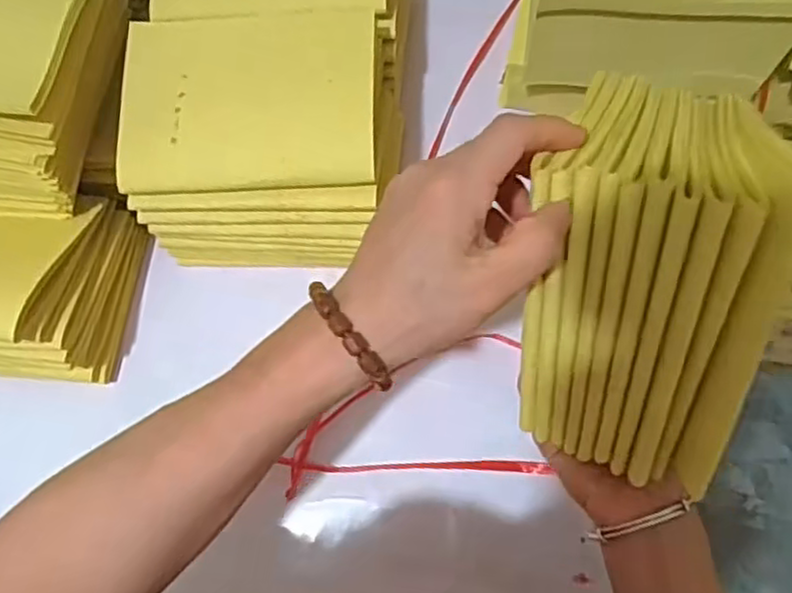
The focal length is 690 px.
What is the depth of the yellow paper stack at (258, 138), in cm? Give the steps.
Opposite edges: (117, 138), (403, 138)
Actual span ≈ 19.3 cm
Span in pixels = 403 - 117 = 286 px
Distance = focal length · actual span / span in pixels = 690 · 19.3 / 286 = 46.6 cm
